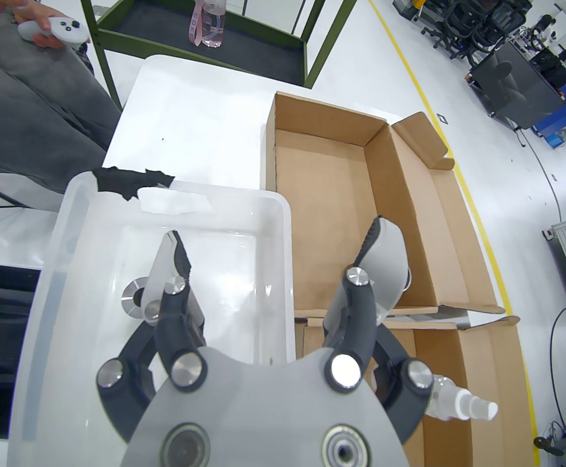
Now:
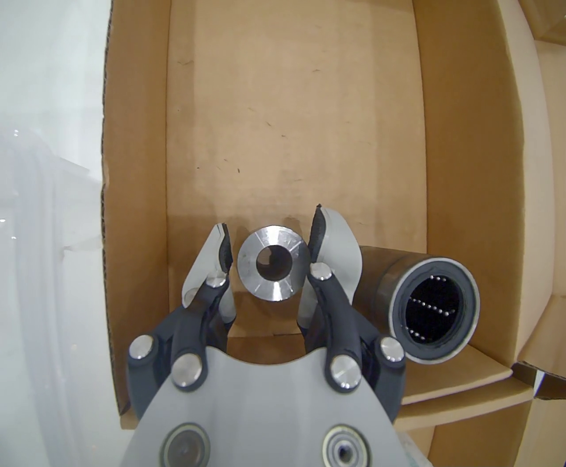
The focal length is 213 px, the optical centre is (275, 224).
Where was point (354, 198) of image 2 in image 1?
[350, 241]
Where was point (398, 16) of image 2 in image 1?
[359, 164]
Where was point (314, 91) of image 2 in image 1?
[328, 194]
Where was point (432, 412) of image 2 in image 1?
[406, 321]
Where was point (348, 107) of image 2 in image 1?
[343, 201]
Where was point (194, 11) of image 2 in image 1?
[277, 158]
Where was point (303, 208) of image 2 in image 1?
[328, 244]
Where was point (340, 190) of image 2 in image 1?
[344, 237]
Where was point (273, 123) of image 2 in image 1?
[312, 206]
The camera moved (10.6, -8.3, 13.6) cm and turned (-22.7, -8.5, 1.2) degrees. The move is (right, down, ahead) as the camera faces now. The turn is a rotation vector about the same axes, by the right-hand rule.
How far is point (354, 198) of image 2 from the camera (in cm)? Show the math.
Match in image 1: (350, 241)
Lens distortion: small
Without the rotation = (350, 241) rotated by (22.7, 8.5, -1.2) degrees = (393, 150)
Disparity in y = 150 − 198 = -48 px
Pixels from centre = 150 − 224 = -74 px
Depth = (focal length × move down − pixels from centre × move ahead) ÷ disparity = (213 × (-8.3) − (-74) × 13.6) ÷ (-48) = (-1767.9 − (-1006.4)) ÷ (-48) = -761.5 ÷ (-48) = 15.9 cm
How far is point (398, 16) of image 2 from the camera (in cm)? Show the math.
Match in image 1: (359, 164)
Lens distortion: too large to triangulate
Estimated depth ≈ 16.1 cm
